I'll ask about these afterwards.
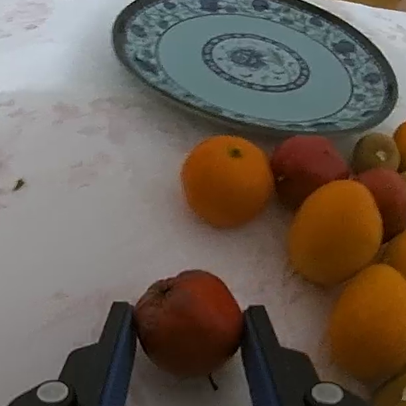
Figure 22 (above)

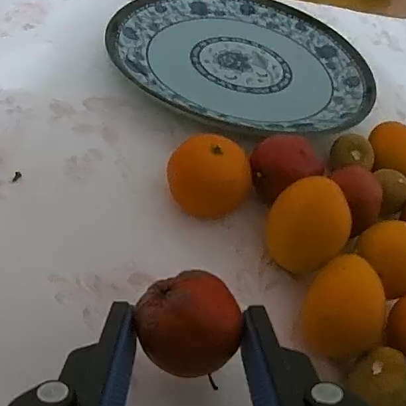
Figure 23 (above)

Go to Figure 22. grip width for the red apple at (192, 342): 3.0 cm.
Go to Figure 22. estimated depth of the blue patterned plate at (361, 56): 24.7 cm.
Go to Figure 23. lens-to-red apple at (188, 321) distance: 10.5 cm.
